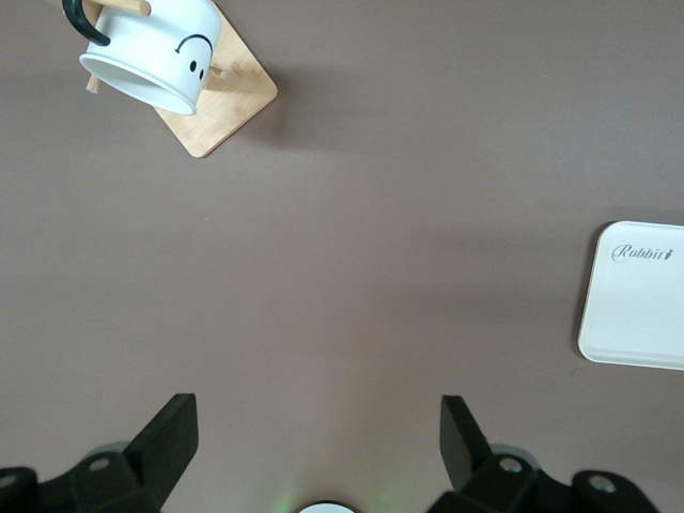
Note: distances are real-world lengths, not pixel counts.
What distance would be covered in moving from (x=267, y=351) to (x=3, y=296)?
0.444 metres

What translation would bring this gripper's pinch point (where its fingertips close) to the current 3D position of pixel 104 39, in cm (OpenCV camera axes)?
(-17.2, -23.0, 14.6)

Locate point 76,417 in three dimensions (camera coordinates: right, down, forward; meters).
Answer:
(-0.466, 0.271, 0.710)

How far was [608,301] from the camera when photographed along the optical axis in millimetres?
628

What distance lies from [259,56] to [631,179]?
570 mm

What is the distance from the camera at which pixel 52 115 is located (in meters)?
0.621

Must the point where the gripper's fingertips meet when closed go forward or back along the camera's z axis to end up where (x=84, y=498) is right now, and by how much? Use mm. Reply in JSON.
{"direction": "back", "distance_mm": 73}

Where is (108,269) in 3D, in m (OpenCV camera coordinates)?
(-0.380, 0.014, 0.660)

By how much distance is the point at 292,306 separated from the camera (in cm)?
65.8

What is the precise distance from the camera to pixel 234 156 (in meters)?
0.620

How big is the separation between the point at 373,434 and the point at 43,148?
0.693m

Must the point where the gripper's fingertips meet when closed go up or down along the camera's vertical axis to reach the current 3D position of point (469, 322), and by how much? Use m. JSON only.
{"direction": "down", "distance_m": 0.034}

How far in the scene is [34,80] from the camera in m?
0.613

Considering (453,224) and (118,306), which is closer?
(453,224)

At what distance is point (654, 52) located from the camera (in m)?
0.569

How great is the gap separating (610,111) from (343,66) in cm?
38.7

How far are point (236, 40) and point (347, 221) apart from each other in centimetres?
30.2

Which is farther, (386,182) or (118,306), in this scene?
(118,306)

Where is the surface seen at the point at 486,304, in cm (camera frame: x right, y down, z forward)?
(22.0, 6.7, 64.4)

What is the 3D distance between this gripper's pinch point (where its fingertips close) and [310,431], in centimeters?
58.0

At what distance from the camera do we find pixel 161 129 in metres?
0.618

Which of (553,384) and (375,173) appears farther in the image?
(553,384)

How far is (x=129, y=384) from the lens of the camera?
694 mm

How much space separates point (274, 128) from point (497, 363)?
50.4 centimetres

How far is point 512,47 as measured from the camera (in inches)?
22.68
